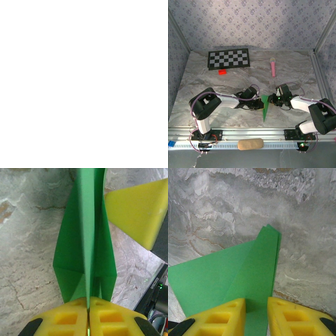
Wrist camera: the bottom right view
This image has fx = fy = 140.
[request] Quick one: depth of the surface at x=181, y=319?
[reply] Around 0.223 m.
[request] Estimate the camera's range to the surface at x=294, y=189.
[reply] It's 0.068 m away.
[request] What depth would a depth sensor at the camera report for the surface at x=287, y=212?
[reply] I'd say 0.073 m.
[request] Roughly how much farther back than the surface at x=334, y=315 is the surface at x=226, y=230?
[reply] Estimated 0.040 m.
